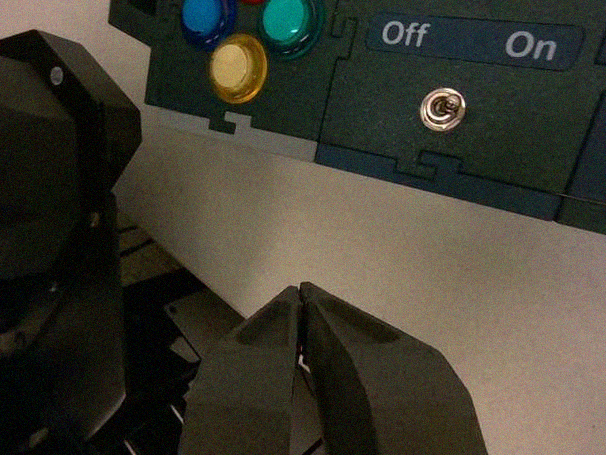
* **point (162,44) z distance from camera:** 213mm
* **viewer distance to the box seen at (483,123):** 157mm
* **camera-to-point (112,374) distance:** 232mm
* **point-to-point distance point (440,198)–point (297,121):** 113mm
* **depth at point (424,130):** 166mm
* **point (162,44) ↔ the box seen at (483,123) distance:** 166mm
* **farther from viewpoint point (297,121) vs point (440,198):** point (440,198)
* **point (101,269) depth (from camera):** 223mm
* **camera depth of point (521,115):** 152mm
